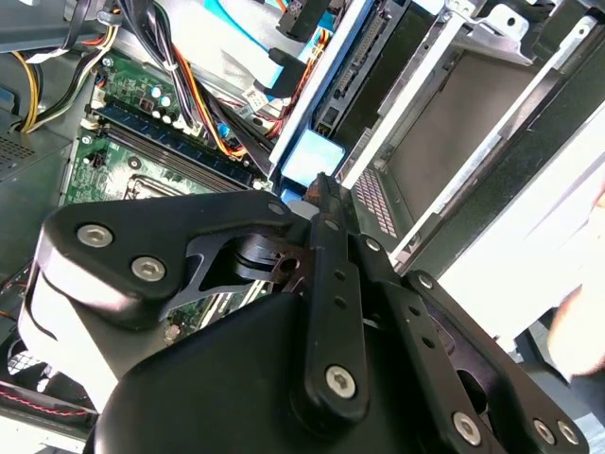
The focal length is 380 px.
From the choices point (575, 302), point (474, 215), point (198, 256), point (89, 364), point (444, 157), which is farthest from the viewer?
point (575, 302)

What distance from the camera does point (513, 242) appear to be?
0.38m

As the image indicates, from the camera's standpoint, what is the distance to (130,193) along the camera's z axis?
34.8 cm

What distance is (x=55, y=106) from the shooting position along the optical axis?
30.5cm

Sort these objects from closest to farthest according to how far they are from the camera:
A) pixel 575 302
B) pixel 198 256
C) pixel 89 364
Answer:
pixel 89 364 < pixel 198 256 < pixel 575 302

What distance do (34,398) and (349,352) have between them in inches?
12.43

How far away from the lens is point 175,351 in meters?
0.06

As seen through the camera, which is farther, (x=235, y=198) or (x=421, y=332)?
(x=235, y=198)

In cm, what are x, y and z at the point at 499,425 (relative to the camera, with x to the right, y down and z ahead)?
(4.6, 4.7, 8.6)

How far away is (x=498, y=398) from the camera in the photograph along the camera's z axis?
0.295ft

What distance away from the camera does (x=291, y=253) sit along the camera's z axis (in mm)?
113

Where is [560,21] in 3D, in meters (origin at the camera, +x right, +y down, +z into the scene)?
(0.098, -0.077, 0.140)

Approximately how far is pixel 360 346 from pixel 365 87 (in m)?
0.13

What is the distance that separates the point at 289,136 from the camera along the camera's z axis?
188 millimetres

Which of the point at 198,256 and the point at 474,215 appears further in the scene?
the point at 474,215

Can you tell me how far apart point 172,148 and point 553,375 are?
2.269 feet

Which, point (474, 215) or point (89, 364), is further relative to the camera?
point (474, 215)

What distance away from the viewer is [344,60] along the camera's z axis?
0.558 ft

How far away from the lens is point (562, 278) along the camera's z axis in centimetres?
40.5

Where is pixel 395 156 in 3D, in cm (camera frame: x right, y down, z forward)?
(8.2, -5.9, 32.6)

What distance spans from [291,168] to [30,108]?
0.24m

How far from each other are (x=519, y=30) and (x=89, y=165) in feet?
1.12

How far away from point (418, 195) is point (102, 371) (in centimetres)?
22.5
